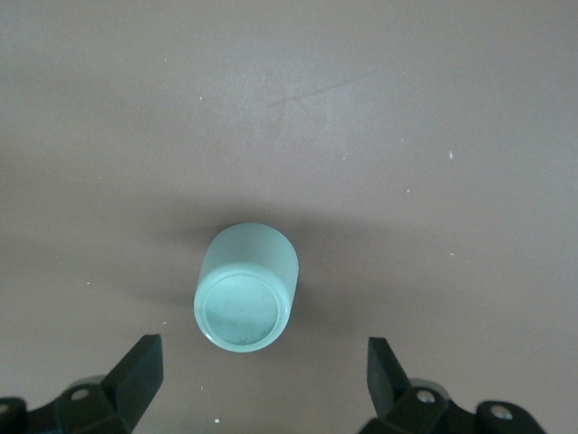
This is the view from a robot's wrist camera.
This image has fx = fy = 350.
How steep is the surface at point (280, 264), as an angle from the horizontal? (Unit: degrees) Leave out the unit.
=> 85
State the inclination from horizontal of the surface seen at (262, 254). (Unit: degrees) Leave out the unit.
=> 85
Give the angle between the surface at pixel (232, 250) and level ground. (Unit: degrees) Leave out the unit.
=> 83
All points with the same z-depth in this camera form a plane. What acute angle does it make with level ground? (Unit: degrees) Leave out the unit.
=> 9
